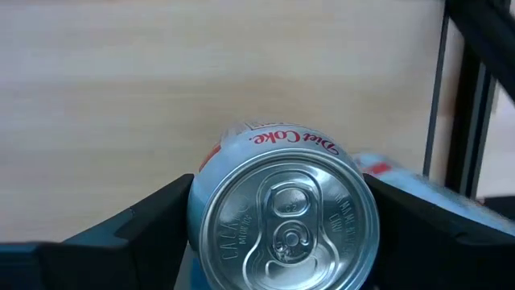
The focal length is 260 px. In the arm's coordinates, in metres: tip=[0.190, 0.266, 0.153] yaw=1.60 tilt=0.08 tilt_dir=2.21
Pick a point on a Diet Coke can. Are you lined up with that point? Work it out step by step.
Diet Coke can: at (283, 213)
Where the gripper would land: (279, 189)
Error right in the image ≈ -0.004 m
Error up in the image ≈ 0.006 m, ignoring height (the point only appears below the landing spot because of the viewpoint)
Image right, in the arm's axes = (cos(yaw), sin(yaw)) = (cos(1.60), sin(1.60)) = (-0.029, 1.000)
Image up, in the arm's axes = (-sin(yaw), cos(yaw)) = (-1.000, -0.029)
Move = error right × image right + error up × image up = -0.004 × (-0.029, 1.000) + 0.006 × (-1.000, -0.029) = (-0.006, -0.004) m
Goal = tip + move = (0.190, 0.266) + (-0.006, -0.004) = (0.184, 0.262) m
Distance to move = √((-0.006)² + (-0.004)²) = 0.007 m
Lined up (within 0.02 m)? 0.007 < 0.02, so yes
